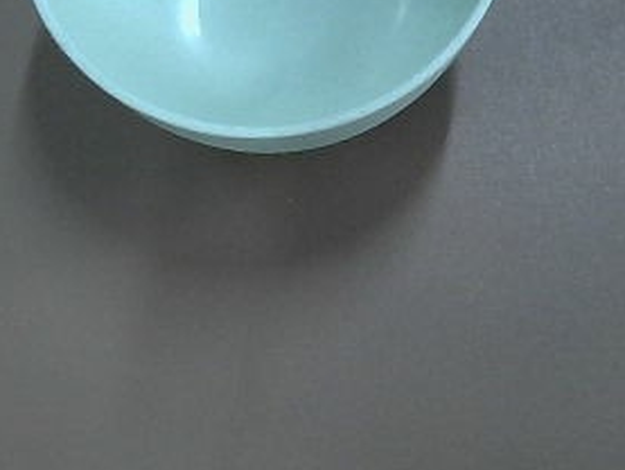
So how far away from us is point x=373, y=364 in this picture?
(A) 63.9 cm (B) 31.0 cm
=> B
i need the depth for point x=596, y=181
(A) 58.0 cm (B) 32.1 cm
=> B
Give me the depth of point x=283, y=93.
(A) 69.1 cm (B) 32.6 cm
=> B
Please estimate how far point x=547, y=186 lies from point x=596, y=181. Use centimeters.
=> 1.5 cm
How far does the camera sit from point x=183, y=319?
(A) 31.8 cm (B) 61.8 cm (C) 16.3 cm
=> A
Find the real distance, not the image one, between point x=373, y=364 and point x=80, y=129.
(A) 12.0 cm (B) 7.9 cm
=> A
